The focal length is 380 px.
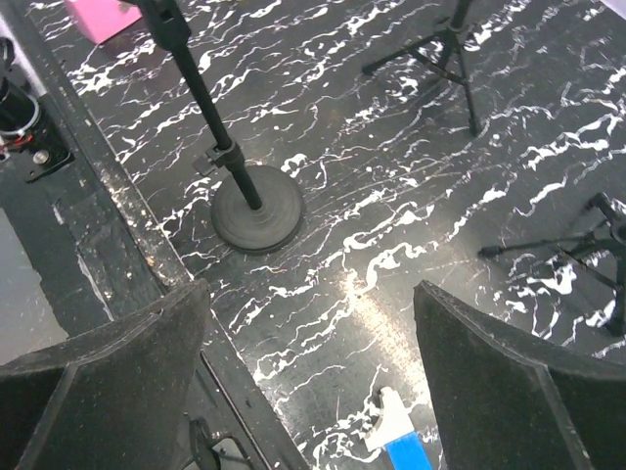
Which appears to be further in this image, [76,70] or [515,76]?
[76,70]

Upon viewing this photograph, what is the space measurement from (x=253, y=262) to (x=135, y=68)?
35.2cm

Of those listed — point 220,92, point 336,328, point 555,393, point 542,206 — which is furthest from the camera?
point 220,92

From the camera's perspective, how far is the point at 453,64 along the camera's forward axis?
0.54 m

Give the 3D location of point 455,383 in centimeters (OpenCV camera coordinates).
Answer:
(3.8, 3.9, 10.3)

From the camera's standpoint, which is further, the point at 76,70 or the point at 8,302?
the point at 76,70

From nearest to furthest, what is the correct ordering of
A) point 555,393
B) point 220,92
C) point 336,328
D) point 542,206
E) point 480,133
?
point 555,393, point 336,328, point 542,206, point 480,133, point 220,92

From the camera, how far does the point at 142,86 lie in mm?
546

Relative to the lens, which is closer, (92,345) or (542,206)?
(92,345)

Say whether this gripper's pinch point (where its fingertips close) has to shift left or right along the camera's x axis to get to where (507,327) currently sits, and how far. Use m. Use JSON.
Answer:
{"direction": "right", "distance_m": 0.051}

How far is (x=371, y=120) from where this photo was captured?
20.17 inches

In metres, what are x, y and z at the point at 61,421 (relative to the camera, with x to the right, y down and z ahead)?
(-0.041, 0.030, 0.062)

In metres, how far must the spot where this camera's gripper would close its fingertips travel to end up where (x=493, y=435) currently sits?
0.08

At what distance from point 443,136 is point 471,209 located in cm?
10.5

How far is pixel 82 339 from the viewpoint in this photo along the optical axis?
89 millimetres

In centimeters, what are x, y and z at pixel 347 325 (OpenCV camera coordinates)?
(3.8, 9.7, 43.1)

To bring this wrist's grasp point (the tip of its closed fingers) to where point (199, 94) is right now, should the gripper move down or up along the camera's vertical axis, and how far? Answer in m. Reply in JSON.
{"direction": "up", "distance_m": 0.123}

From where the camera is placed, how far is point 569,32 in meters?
0.54

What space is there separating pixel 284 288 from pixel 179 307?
1.092 feet

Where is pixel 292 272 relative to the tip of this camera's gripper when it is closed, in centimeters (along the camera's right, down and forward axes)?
(-2.3, 2.0, 30.4)

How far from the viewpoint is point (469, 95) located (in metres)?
0.48

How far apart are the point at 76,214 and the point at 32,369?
0.50 metres

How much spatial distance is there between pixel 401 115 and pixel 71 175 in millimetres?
450

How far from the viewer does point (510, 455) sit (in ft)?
0.25

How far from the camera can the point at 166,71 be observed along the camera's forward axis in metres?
0.55

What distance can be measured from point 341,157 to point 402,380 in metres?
0.28

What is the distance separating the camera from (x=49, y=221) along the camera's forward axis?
19.16 inches
